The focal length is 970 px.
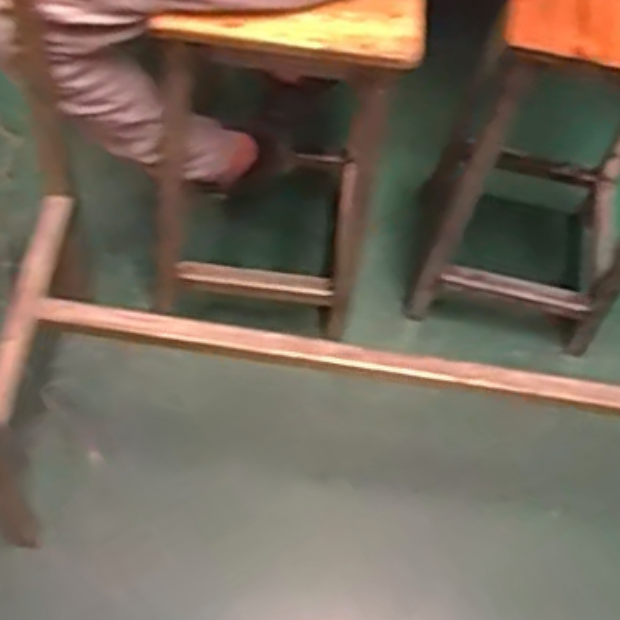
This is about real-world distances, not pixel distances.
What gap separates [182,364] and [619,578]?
2.400 feet

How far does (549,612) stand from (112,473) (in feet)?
2.211

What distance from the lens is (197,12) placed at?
3.633 feet

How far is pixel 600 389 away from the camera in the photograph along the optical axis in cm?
123.9

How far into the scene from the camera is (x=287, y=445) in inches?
58.70

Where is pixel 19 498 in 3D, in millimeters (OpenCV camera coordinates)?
(-425, 276, 1429)

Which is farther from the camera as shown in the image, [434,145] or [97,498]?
[434,145]

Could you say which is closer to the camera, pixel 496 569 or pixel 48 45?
pixel 48 45

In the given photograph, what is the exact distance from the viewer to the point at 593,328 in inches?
62.56

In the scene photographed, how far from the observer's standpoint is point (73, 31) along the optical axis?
1096mm

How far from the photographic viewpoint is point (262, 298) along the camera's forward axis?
1512mm

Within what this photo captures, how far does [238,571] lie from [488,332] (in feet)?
1.859

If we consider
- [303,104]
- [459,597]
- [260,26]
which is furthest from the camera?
[303,104]

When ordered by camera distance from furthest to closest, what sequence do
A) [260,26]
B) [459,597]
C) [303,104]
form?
[303,104]
[459,597]
[260,26]

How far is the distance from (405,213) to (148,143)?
498 mm

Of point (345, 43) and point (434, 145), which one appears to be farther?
point (434, 145)

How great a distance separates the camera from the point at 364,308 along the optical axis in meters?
1.586

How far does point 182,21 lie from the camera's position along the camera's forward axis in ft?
3.631

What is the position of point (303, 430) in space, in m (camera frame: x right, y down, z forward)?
(-0.010, 0.186, 1.499)

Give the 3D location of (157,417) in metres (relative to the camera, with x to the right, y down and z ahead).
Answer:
(-0.233, 0.163, 1.486)

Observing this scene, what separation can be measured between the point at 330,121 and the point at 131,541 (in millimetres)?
721

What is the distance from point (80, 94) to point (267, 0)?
0.259 metres

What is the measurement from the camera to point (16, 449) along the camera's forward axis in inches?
57.05
